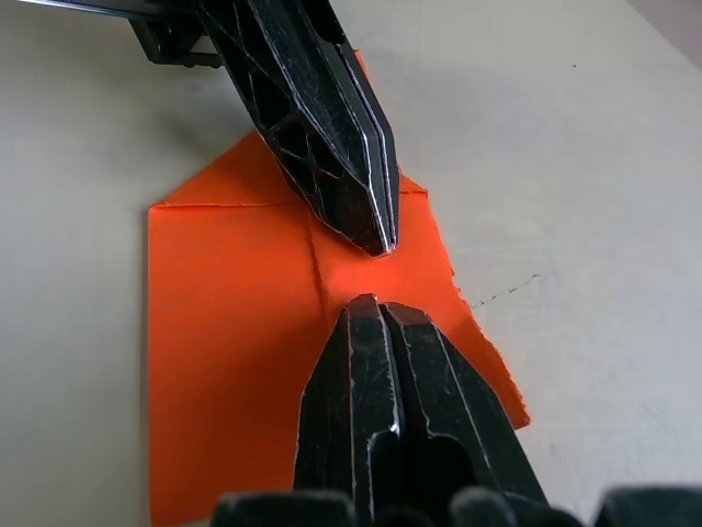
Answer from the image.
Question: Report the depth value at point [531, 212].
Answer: About 14 cm.

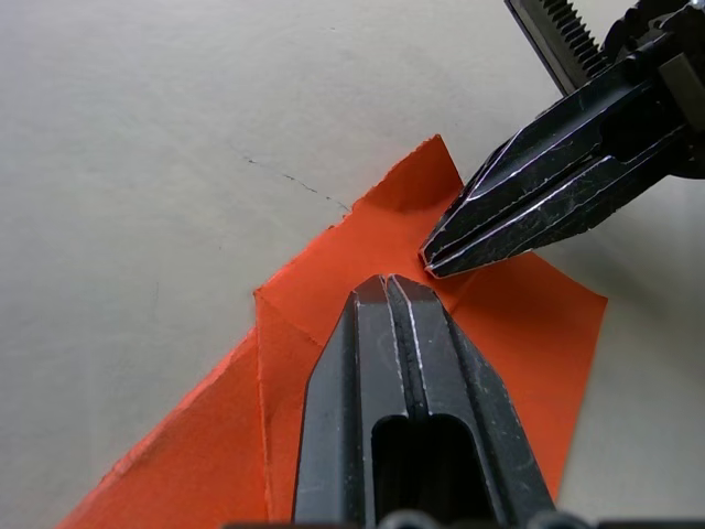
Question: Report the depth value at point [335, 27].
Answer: About 16 cm.

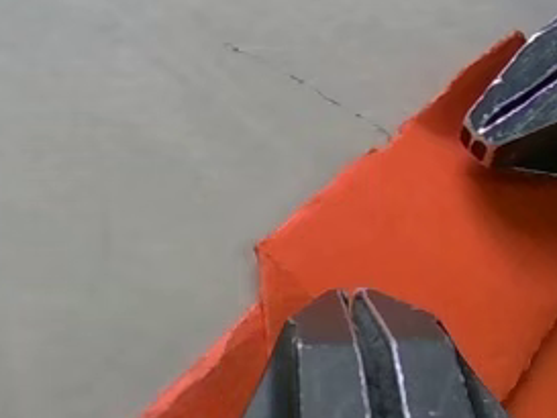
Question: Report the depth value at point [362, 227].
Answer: About 12 cm.

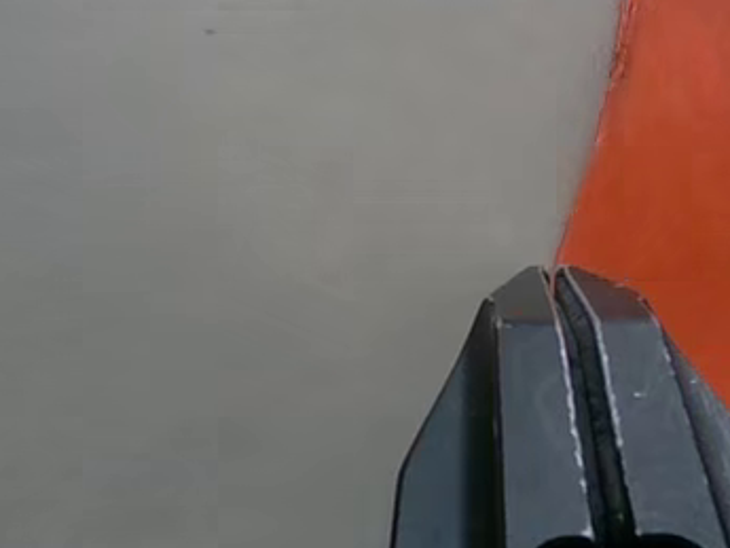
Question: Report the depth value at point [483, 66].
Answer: About 12 cm.

